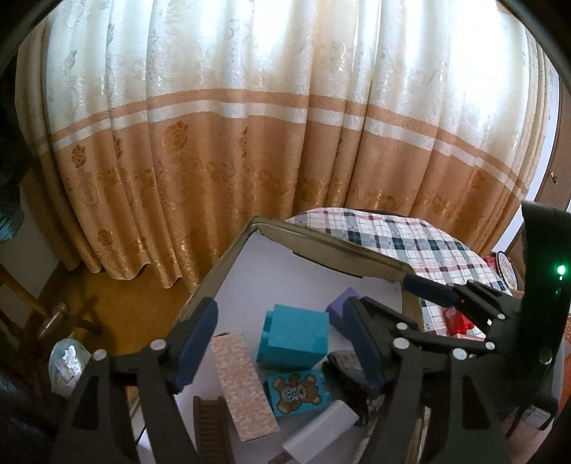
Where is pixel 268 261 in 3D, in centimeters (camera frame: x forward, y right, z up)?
(24.1, -1.1, -1.9)

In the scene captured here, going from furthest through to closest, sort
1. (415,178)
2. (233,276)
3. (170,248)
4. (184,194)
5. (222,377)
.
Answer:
(170,248), (184,194), (415,178), (233,276), (222,377)

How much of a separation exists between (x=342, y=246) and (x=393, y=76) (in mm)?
412

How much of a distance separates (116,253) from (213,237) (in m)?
0.457

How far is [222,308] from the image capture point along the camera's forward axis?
7.62 inches

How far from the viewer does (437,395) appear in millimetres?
64

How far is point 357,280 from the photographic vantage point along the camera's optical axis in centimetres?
24.9

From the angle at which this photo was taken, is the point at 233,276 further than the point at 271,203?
No

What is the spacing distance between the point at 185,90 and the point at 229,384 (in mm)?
576

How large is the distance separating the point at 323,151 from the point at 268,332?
0.450m

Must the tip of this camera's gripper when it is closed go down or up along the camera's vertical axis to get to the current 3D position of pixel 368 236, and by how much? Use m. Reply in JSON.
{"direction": "up", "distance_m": 0.046}

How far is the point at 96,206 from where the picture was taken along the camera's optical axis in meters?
0.576

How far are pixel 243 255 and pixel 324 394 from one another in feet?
0.528

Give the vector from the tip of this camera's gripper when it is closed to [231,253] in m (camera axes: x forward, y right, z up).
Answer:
(0.083, -0.047, 0.025)

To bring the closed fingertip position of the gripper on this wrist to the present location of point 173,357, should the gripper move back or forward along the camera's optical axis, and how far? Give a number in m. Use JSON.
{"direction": "back", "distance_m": 0.065}

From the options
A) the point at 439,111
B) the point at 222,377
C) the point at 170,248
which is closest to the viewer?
the point at 222,377

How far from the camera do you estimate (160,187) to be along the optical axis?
520mm

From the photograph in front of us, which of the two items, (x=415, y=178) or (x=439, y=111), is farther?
(x=415, y=178)

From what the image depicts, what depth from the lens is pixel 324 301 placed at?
224 millimetres

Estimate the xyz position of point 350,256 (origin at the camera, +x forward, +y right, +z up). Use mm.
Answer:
(240, 81, -14)

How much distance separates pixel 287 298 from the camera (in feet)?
0.712

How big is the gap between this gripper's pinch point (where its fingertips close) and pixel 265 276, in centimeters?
9.8

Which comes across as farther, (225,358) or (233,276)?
(233,276)

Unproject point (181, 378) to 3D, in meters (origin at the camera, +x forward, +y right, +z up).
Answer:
(0.062, -0.035, -0.049)

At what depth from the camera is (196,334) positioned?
0.268ft

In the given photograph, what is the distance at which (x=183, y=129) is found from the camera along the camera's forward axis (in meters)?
0.461

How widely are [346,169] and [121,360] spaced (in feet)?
1.752
